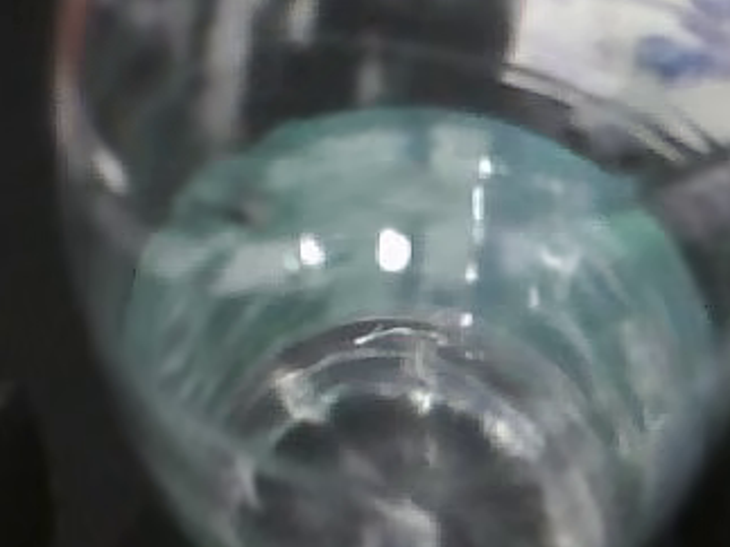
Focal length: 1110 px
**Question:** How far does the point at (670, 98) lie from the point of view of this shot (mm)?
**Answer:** 206 mm

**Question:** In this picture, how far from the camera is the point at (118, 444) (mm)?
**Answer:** 173 mm

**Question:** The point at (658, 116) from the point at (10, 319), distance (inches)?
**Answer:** 4.8 in

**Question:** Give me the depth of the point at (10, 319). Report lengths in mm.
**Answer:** 183 mm

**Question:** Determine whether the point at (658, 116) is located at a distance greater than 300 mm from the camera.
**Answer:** no

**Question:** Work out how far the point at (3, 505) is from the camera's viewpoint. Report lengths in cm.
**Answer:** 10.9 cm

